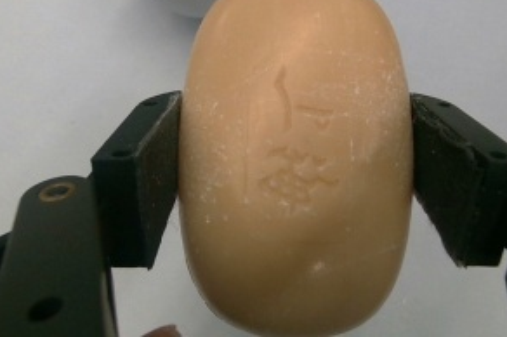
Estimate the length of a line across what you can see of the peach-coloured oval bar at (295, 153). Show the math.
Real size: about 5.8 cm
Edge pixels: (179, 153), (410, 153)
Size in pixels = 410 - 179 = 231 px
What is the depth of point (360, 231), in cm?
8.5
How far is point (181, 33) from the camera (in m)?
0.234
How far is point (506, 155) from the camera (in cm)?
7.3
